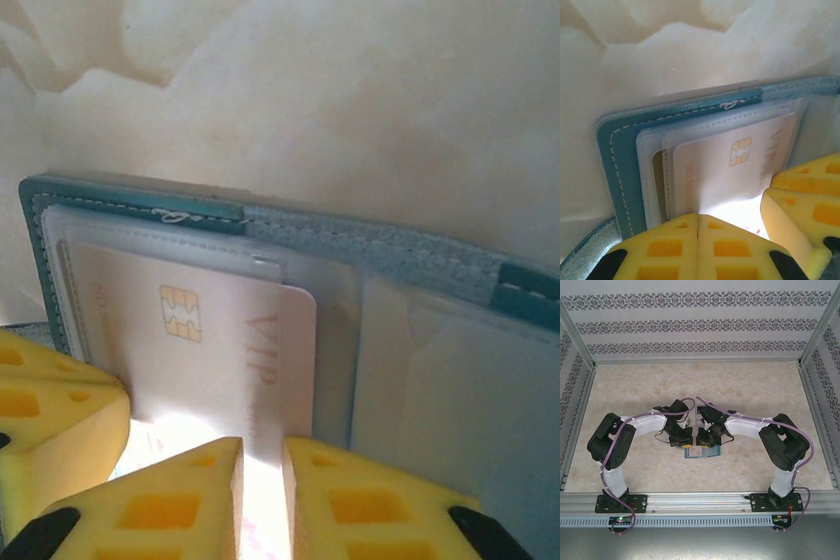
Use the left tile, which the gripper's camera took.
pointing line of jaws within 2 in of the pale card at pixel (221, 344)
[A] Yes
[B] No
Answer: A
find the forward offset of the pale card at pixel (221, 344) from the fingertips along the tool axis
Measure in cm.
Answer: 0.6 cm
